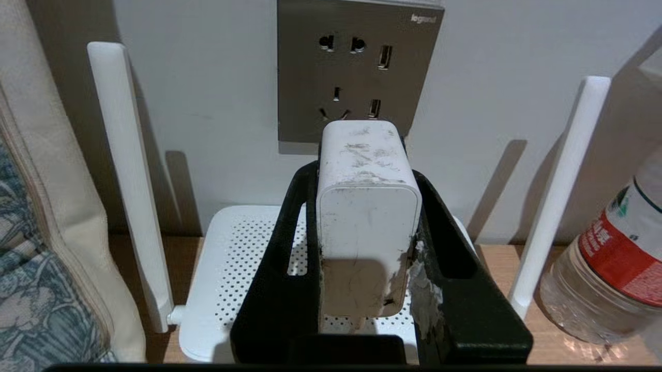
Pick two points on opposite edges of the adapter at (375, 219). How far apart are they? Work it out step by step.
Real span ≈ 3.0 cm
Edge pixels: (316, 215), (418, 223)
Span in the image = √((418 − 316)² + (223 − 215)²) = 102 px
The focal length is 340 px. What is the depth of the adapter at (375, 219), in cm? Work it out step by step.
Distance from the camera = focal length × real span / span in the image = 340 × 3.0 / 102 = 10.0 cm
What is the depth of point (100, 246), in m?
0.16
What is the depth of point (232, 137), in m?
0.23
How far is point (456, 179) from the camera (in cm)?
26.3
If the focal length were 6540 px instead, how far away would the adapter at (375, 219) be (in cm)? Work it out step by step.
Distance from the camera = focal length × real span / span in the image = 6540 × 3.0 / 102 = 192.4 cm
